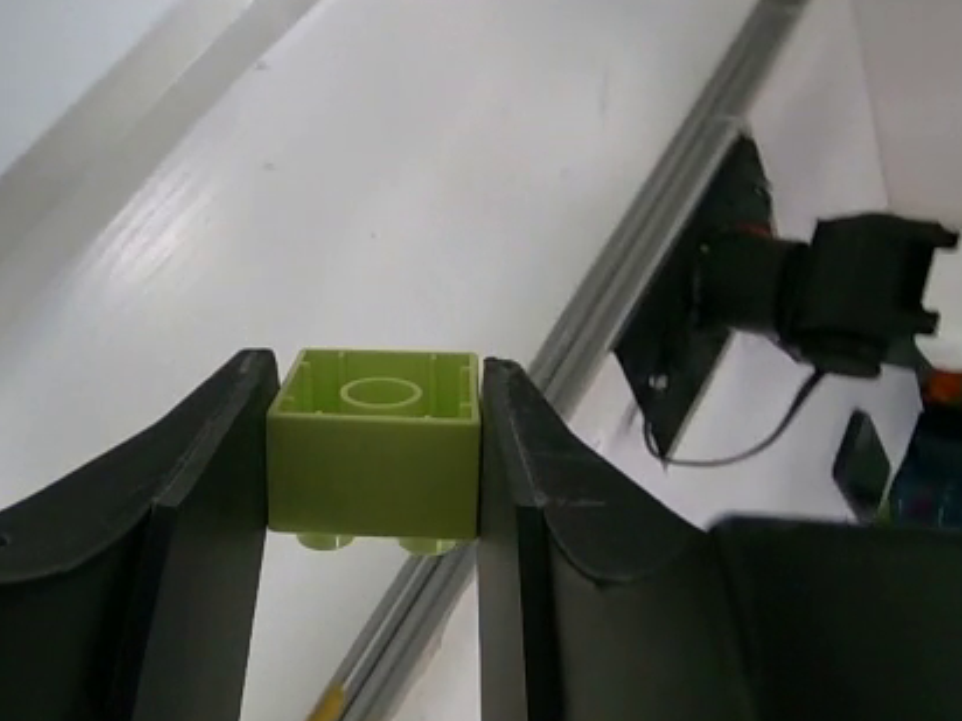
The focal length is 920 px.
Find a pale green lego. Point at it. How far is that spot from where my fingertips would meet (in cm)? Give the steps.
Where the fingertips would meet: at (361, 377), depth ≈ 14.9 cm
Pale green lego: at (370, 430), depth ≈ 13.4 cm
Ahead = object depth - fingertip depth = 13.4 - 14.9 = -1.5 cm
Right of the fingertips ≈ 0.2 cm
Down from the fingertips ≈ 0.6 cm
Distance = sqrt(ahead^2 + right^2 + down^2) = sqrt((-1.5)^2 + 0.2^2 + 0.6^2) = 1.6 cm
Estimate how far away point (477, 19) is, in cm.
41.7
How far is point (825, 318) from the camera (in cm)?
50.1
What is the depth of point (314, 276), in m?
0.369
